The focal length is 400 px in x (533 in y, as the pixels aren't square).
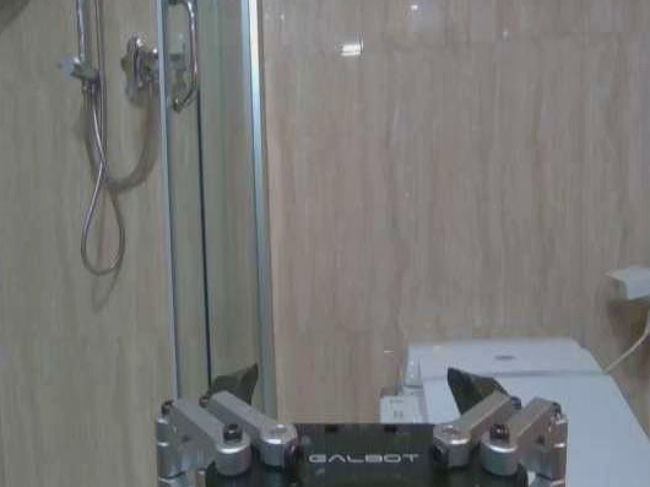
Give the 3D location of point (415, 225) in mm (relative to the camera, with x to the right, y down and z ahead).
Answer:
(256, -39, 1126)

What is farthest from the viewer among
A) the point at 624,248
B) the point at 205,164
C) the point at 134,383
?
the point at 134,383

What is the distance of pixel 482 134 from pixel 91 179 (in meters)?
1.157

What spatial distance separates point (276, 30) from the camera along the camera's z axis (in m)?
1.161

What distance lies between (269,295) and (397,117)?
532mm

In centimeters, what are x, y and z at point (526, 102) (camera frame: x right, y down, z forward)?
(55.5, -29.1, 107.8)

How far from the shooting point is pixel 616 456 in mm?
642

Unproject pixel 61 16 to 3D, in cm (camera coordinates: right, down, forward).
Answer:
(-79.9, -51.7, 124.1)

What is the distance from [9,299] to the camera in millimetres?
1257

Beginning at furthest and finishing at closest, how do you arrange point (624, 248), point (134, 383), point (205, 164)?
1. point (134, 383)
2. point (624, 248)
3. point (205, 164)

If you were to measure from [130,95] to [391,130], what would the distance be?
774mm

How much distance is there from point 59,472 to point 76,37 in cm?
99.6

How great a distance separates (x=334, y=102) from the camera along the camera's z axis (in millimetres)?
1142

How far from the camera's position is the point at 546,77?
1070 mm

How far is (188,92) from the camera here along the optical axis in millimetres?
797

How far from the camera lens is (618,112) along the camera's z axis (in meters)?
1.052

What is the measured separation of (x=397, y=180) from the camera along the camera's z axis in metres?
1.126

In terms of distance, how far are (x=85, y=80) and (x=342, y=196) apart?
2.561 feet

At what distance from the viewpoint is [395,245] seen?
3.720 feet

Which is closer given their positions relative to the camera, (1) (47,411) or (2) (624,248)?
(2) (624,248)

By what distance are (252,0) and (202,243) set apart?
0.607m

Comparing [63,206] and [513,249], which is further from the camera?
[63,206]
